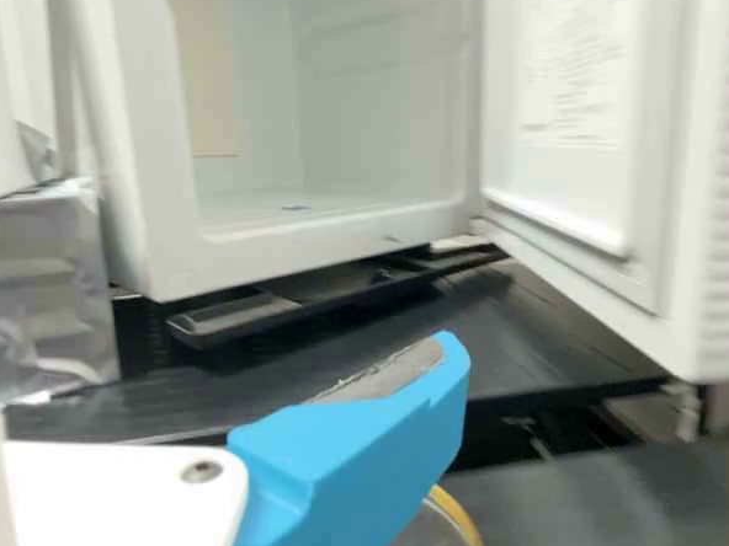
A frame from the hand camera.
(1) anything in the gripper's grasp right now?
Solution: Nothing that I can see
(2) does the open door at [573, 118] exceed 20 centimeters in distance from the camera
Solution: Yes
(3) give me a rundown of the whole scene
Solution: A white box-shaped appliance, like a mini fridge, stands on a dark surface with its door swung open to the right and its interior looking mostly empty. A blue gripper finger with a worn grey pad and a white mount is in the foreground, with a bit of something yellow-rimmed below it. Something silvery and shiny is at the left edge, and the image is a bit blurry.
(4) Pixel [418, 245] is further than pixel [12, 144] by how much?
Solution: 16.2 centimeters
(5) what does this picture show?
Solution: A blue and white gripper in front of an open, mostly empty white compartment that looks like a small fridge, sitting on a dark surface.
